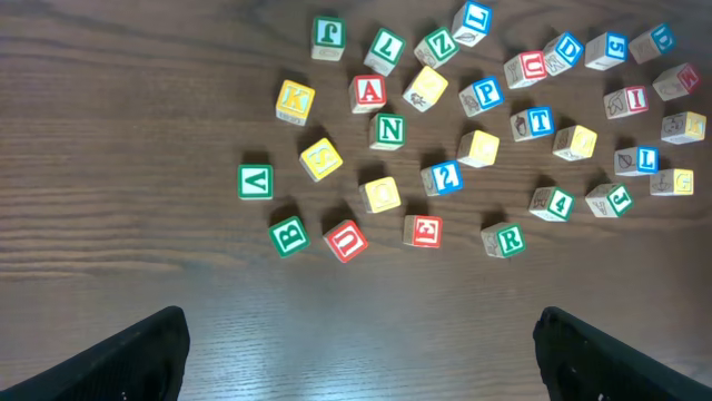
* **lateral and vertical gripper move to the wooden cube at x=295, y=99:** Left: 2.3 in and up: 0.3 in.
* **the yellow block at x=319, y=157 lateral offset from jaws:** Left: 1.4 in.
* **fingertips to the yellow block at x=319, y=157 along approach axis:** 9.9 in.
